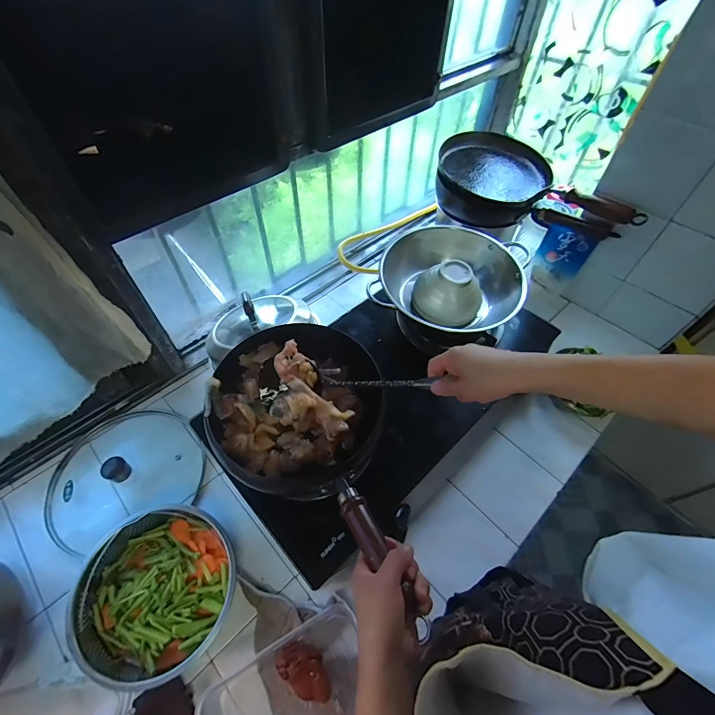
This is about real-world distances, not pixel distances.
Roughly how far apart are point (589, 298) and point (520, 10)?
0.720m

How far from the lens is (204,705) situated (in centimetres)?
48.1

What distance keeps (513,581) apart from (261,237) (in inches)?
31.29

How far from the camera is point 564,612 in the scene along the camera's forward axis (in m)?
0.287

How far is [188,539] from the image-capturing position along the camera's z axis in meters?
0.584

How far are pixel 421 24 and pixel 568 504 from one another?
4.720 ft

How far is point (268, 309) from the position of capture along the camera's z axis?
888 millimetres

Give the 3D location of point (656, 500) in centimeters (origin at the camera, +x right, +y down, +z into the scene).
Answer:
(108.0, 51.5, 132.7)

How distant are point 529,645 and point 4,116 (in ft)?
2.242

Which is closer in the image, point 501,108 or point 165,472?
point 165,472

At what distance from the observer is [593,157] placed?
37.65 inches

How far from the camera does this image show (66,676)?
49.0cm

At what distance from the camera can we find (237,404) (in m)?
0.581

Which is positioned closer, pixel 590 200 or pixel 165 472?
pixel 165 472

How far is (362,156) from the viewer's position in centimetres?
91.5

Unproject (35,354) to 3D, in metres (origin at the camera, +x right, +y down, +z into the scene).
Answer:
(-0.483, -0.004, 0.551)

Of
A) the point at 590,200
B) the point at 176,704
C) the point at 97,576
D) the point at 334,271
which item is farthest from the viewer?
the point at 334,271

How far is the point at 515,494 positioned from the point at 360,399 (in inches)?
13.35

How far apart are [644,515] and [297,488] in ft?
4.610

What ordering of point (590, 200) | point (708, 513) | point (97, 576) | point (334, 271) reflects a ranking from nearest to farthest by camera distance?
point (97, 576), point (590, 200), point (334, 271), point (708, 513)

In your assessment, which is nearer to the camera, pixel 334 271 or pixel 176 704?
pixel 176 704

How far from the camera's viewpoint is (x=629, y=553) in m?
0.322

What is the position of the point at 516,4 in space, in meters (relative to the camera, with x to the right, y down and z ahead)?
(0.386, -0.856, 0.893)
